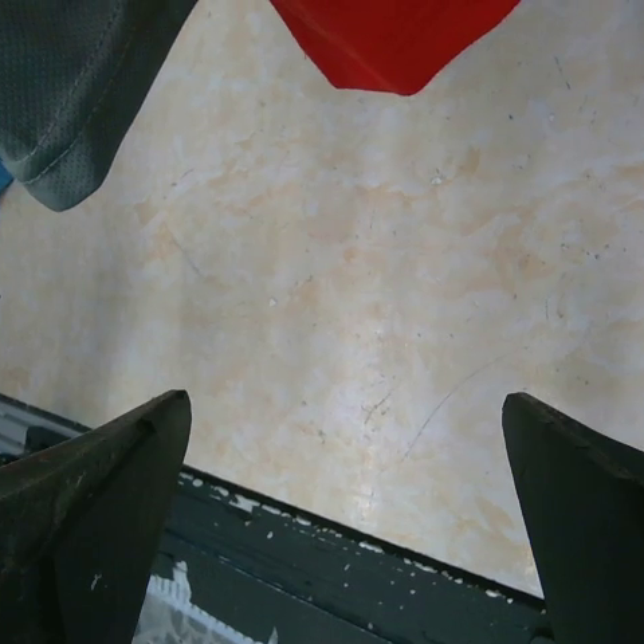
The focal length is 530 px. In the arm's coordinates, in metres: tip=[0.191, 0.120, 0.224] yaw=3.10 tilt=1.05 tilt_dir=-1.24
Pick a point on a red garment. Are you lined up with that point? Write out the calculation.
Red garment: at (383, 46)
Where the gripper would land if lowered straight down: (533, 378)
Offset right in the image ≈ 0.006 m (measured parallel to the ground, though from here the point appears left of the landing spot)
Offset up in the image ≈ 0.107 m
Image right, in the arm's axes = (cos(yaw), sin(yaw)) = (cos(3.10), sin(3.10)) = (-0.999, 0.042)
Image up, in the arm's axes = (-sin(yaw), cos(yaw)) = (-0.042, -0.999)
Move = offset right * image right + offset up * image up = 0.006 * (-0.999, 0.042) + 0.107 * (-0.042, -0.999) = (-0.010, -0.107) m
Goal = tip + move = (0.191, 0.120) + (-0.010, -0.107) = (0.181, 0.013) m
Distance to move = sqrt((-0.010)^2 + (-0.107)^2) = 0.107 m
Lined up (within 0.02 m)? 0.107 >= 0.02, so no
